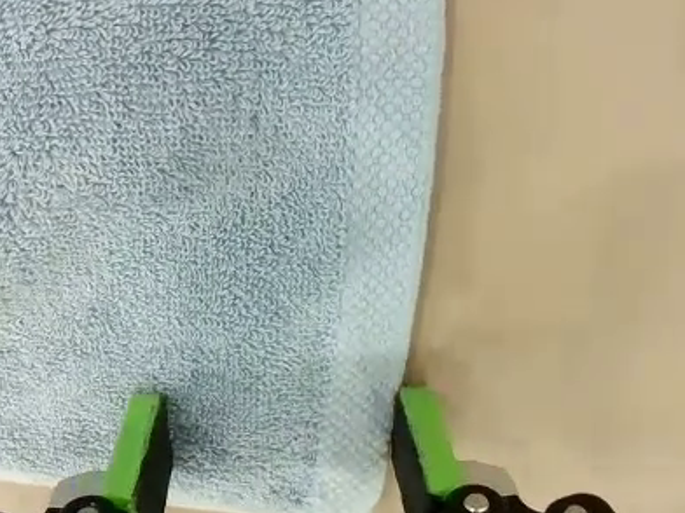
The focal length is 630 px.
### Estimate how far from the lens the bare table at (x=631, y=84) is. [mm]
126

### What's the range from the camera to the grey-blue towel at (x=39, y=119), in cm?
12.1

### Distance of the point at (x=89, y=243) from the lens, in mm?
131

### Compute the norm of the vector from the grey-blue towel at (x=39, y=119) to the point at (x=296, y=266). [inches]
2.5

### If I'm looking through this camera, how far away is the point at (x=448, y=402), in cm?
15.2

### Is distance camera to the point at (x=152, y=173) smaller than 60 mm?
no

